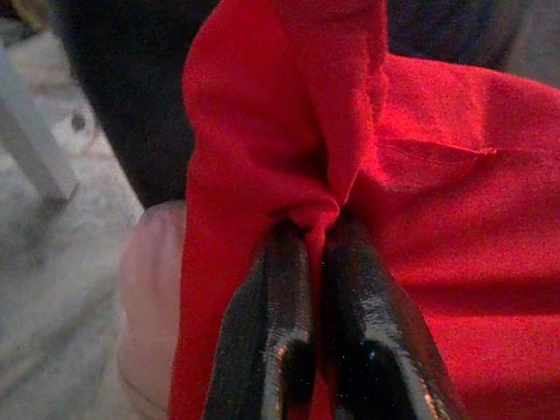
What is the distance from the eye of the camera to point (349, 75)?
0.069 meters

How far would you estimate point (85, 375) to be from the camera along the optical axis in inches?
19.07

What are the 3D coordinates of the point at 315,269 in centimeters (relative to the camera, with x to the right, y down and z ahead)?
(0.7, 1.3, 7.7)

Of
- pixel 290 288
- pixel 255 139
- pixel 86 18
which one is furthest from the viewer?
pixel 86 18

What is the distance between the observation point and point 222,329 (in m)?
0.064

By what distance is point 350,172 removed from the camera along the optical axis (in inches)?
3.17

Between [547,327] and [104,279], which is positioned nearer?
[547,327]

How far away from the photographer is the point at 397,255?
9.4cm

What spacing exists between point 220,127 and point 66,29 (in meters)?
0.139

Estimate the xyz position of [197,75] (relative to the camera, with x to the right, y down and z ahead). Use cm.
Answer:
(-2.1, -3.3, 8.7)

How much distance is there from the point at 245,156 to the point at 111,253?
58.0 cm

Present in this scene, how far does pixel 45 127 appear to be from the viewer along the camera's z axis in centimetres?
53.0

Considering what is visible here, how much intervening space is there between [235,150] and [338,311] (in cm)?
4.5

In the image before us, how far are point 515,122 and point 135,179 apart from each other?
25.4 centimetres

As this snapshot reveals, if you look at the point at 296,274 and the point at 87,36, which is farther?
the point at 87,36

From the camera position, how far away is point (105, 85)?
7.52 inches

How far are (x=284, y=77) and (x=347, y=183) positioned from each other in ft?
0.091

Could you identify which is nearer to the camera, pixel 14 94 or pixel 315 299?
pixel 315 299

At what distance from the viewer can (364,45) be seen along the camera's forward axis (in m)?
0.067

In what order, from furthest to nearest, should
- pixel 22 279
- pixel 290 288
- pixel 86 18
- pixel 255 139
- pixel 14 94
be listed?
pixel 22 279
pixel 14 94
pixel 86 18
pixel 255 139
pixel 290 288

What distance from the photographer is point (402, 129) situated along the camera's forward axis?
93mm

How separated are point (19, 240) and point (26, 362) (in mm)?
202

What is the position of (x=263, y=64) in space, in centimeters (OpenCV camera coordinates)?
(-0.4, -3.3, 8.0)
